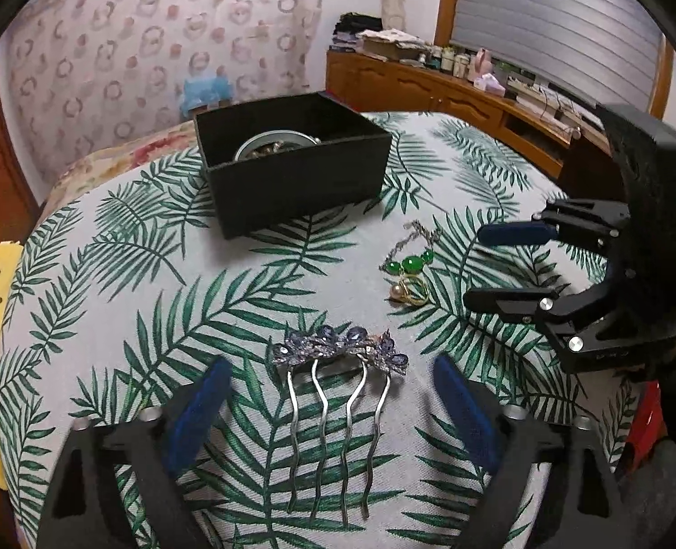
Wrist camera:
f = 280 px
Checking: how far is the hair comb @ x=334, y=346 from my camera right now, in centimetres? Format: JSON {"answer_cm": 12.4}
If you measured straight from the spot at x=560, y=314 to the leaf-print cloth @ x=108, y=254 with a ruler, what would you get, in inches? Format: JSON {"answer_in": 11.6}
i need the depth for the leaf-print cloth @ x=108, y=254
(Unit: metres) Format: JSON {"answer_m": 0.162}
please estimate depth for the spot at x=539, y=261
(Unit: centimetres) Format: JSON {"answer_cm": 19.3}
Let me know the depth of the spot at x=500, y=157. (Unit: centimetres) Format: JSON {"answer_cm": 32.4}
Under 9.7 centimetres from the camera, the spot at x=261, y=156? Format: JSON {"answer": false}
